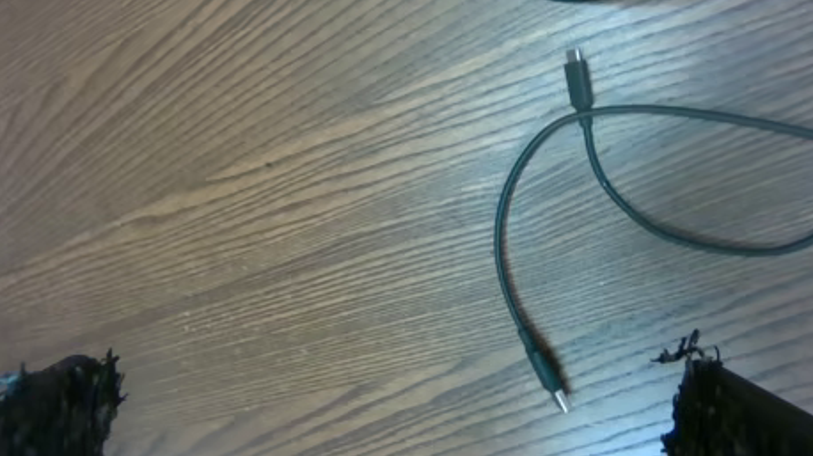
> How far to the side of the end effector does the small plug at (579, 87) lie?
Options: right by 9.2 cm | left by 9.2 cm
right by 9.2 cm
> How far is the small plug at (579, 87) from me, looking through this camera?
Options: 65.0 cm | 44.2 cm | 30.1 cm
30.1 cm
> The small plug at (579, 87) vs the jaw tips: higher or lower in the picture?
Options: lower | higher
higher
